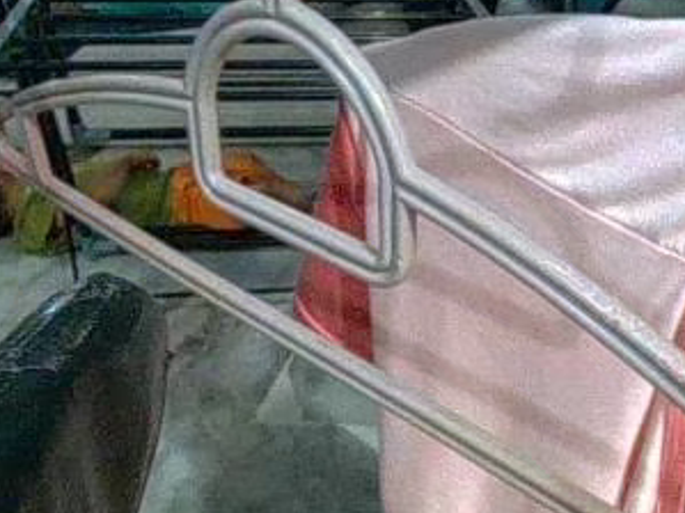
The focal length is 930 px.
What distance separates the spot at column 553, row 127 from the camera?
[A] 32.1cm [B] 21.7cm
A
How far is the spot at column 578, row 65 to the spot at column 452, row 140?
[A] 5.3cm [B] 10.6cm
A
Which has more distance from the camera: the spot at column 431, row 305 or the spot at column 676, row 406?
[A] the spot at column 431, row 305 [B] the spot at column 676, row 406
A
